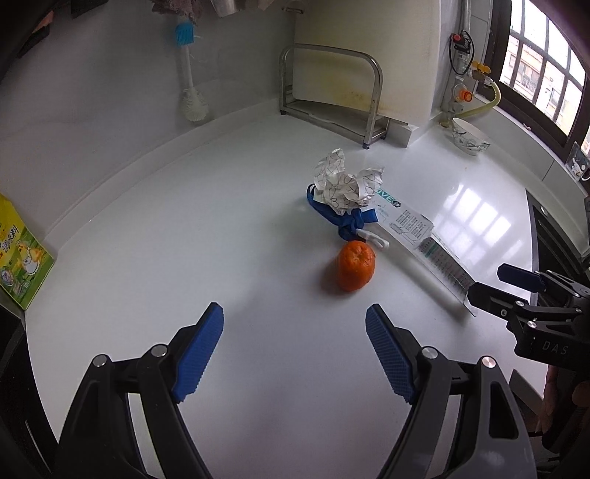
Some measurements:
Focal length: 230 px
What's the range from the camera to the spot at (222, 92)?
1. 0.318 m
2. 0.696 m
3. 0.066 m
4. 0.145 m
1.
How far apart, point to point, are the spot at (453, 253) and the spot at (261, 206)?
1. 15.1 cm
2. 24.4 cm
2.
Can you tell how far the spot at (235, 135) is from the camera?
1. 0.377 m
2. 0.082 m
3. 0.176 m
1.
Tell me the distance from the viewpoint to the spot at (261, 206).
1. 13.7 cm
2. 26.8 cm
2.
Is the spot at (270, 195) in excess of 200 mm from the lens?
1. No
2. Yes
2.
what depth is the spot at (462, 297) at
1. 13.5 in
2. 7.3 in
2.
